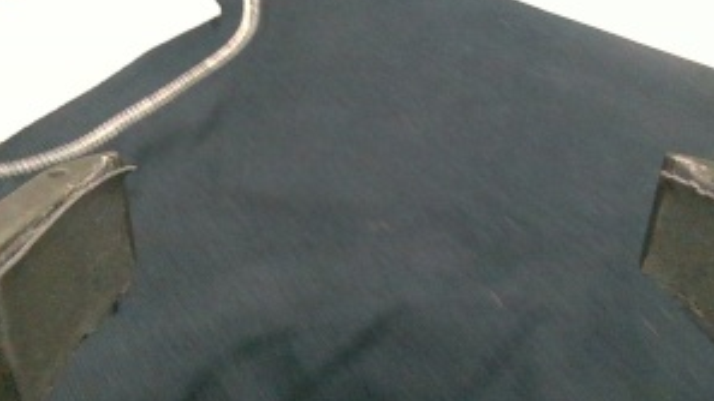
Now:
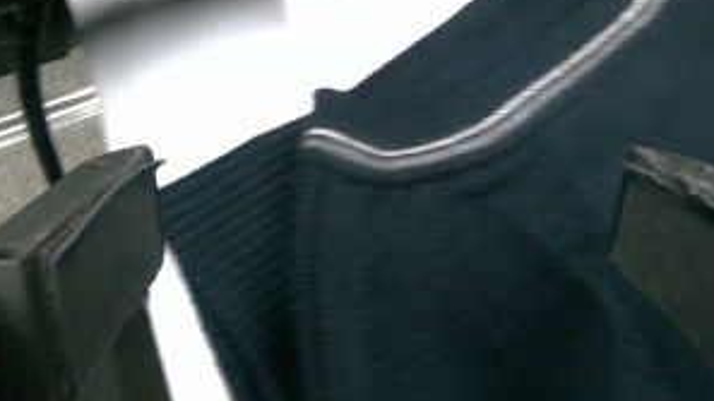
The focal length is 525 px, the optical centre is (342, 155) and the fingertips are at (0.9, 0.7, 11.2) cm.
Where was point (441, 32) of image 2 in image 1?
[98, 89]
